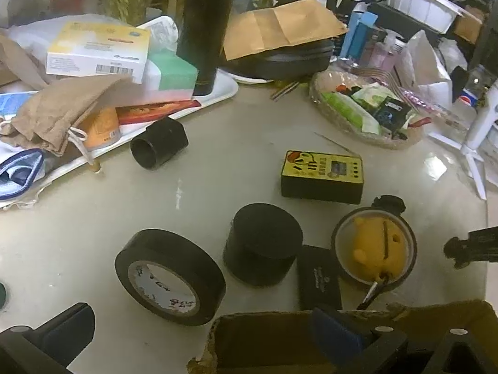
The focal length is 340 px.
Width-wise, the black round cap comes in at 0.054 m.
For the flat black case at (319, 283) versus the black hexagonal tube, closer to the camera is the flat black case.
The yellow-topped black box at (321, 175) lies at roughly 0.332 m from the camera.
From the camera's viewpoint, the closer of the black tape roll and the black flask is the black tape roll.
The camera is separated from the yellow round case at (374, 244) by 0.277 m.
